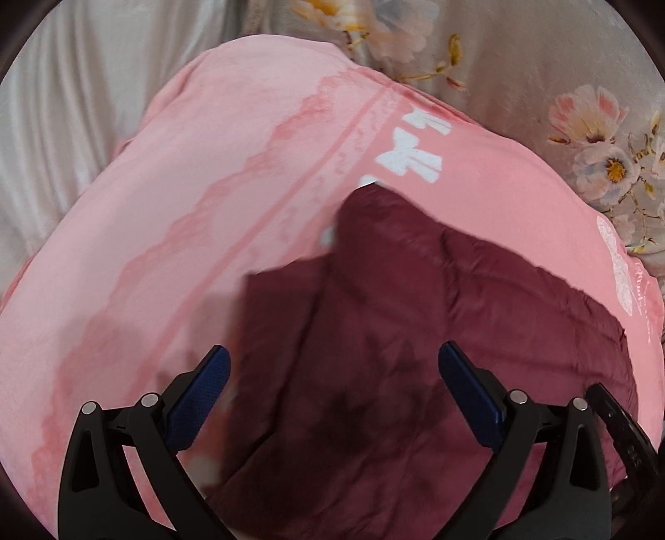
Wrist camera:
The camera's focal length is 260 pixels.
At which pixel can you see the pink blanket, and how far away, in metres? 187,208, 0.224 m
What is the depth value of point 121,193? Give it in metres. 0.218
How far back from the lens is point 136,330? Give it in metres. 0.156
